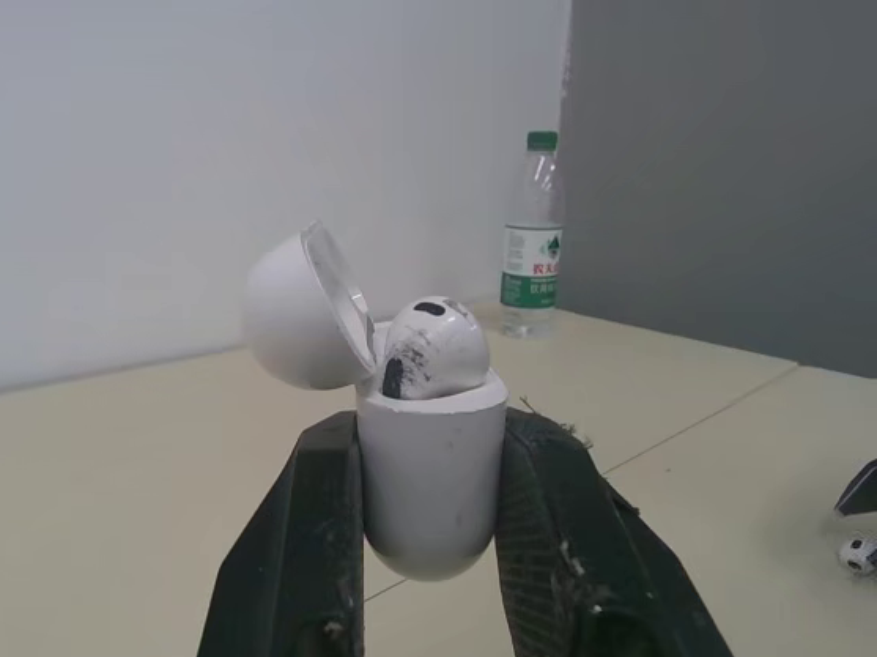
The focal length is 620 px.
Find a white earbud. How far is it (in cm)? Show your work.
Location: (438, 347)
Opposite edges: (386, 348), (487, 348)
Size in pixels = 487 - 386 = 101 px
True size: about 1.3 cm
Depth = focal length * true size / size in pixels = 620 * 1.3 / 101 = 8.0 cm
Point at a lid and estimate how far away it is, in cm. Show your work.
Location: (307, 326)
Opposite edges: (271, 250), (337, 387)
Size in pixels = sqrt((337 - 271)^2 + (387 - 250)^2) = 152 px
True size: about 1.9 cm
Depth = focal length * true size / size in pixels = 620 * 1.9 / 152 = 7.8 cm
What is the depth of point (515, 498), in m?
0.078
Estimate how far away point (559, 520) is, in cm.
6.7
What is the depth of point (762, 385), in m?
0.598
